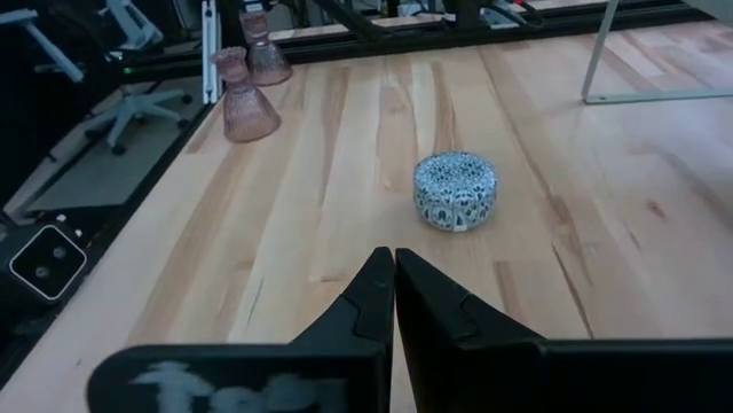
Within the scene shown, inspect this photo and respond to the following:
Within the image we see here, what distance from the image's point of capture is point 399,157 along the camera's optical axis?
14.35 inches

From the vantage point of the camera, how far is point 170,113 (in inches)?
88.95

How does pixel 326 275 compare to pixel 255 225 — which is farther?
pixel 255 225

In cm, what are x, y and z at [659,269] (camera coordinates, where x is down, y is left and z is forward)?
(4.1, -19.0, 23.9)

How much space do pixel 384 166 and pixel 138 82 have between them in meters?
0.52

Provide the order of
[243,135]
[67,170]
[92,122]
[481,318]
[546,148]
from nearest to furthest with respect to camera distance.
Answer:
[481,318], [546,148], [243,135], [67,170], [92,122]

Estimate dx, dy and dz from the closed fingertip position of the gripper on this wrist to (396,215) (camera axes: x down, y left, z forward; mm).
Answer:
(-10, -15, 197)

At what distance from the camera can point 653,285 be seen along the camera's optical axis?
0.23m

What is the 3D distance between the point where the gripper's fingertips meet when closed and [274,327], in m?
0.16

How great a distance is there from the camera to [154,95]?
8.101ft

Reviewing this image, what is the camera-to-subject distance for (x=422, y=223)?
0.29 m

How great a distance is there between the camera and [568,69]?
1.492ft

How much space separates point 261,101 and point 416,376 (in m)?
0.39

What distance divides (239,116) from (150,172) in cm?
11.3

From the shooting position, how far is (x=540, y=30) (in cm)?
53.1

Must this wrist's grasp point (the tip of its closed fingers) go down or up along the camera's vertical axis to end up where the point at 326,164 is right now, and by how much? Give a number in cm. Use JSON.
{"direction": "up", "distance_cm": 5.8}

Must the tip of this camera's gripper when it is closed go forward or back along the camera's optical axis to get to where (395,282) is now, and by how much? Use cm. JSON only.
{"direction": "back", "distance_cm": 2.3}

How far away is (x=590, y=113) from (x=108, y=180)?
220.5cm

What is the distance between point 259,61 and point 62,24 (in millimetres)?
319

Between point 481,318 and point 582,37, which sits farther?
point 582,37

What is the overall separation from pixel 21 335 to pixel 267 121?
282mm

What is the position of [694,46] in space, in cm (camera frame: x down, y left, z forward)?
(-19.5, -40.7, 45.7)

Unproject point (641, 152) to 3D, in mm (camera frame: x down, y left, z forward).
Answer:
(-47, -244, 325)

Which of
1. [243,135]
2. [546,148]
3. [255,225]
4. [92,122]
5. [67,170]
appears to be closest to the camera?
[255,225]

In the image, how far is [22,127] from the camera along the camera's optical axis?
6.310ft

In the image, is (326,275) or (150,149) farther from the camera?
(150,149)

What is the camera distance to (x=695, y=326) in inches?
8.22
